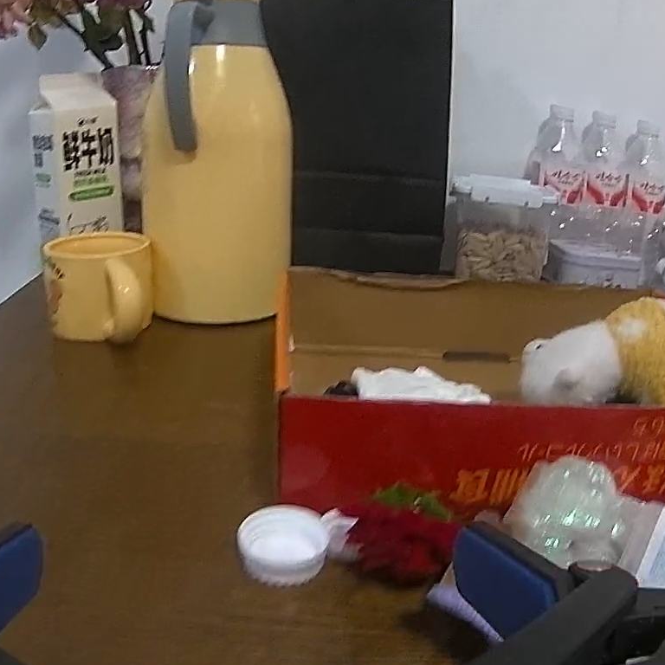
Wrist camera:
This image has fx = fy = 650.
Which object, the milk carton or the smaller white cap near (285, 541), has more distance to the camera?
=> milk carton
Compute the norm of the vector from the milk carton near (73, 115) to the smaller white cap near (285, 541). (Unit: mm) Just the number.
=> 487
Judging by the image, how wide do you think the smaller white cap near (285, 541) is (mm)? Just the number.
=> 39
